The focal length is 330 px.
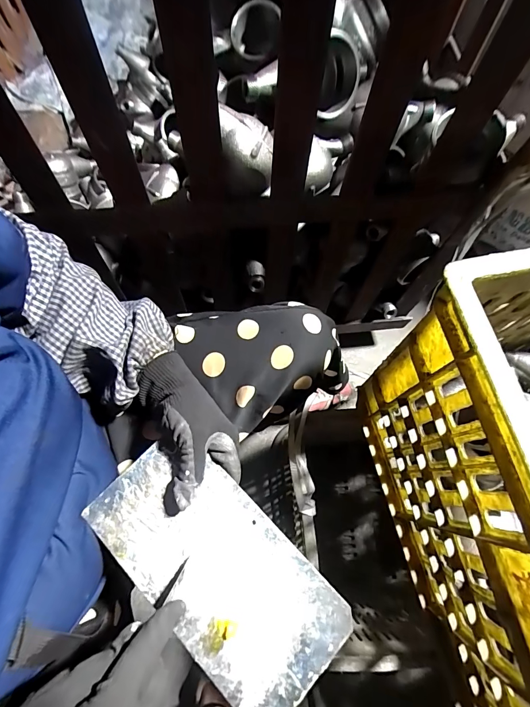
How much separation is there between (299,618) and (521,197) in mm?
759

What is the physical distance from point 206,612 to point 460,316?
318mm

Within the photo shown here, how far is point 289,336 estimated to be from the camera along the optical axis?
14.29 inches

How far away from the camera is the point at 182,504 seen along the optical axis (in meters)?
0.29

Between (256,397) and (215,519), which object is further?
(256,397)

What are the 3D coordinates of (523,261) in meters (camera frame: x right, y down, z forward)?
(0.197, -0.069, 0.256)

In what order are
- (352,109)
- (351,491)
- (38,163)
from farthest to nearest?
(351,491) > (352,109) > (38,163)

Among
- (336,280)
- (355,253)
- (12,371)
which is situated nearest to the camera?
(12,371)

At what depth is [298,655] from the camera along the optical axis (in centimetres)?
27.5

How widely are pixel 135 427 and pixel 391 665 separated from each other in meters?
0.43

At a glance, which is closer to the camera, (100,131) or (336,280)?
(100,131)

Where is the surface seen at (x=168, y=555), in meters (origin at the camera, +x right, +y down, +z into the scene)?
(-0.086, 0.182, 0.296)

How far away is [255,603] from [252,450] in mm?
471

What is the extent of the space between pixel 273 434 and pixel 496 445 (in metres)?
0.56

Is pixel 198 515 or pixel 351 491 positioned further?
pixel 351 491

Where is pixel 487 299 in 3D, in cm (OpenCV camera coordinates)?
(19.5, -4.7, 29.5)

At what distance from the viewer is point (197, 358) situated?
1.211 feet

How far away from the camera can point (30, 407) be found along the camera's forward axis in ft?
0.72

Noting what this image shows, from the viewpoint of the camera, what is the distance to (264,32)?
0.51 metres

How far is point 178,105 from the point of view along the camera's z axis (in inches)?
11.77

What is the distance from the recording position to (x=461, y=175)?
0.41 m

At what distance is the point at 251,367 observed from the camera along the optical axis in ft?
1.19
